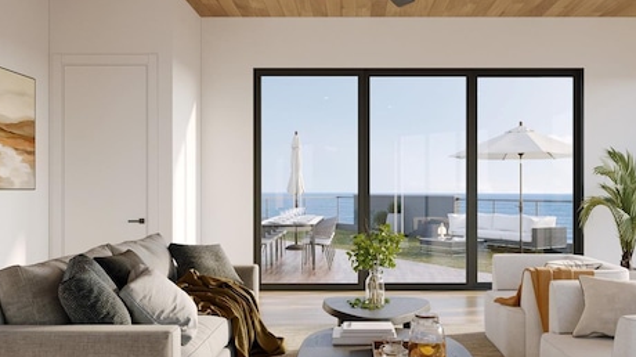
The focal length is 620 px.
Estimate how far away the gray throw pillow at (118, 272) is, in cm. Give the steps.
Endpoints: (94, 257), (120, 289)
Real size ≈ 21.9 cm
Apparent size = √((120 - 94)² + (289 - 257)²) = 41 px
Depth = focal length × real size / apparent size = 620 × 21.9 / 41 = 331.2 cm
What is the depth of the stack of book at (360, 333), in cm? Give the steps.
Endpoints: (332, 333), (397, 333)
Real size ≈ 35.8 cm
Apparent size = 397 - 332 = 65 px
Depth = focal length × real size / apparent size = 620 × 35.8 / 65 = 341.5 cm
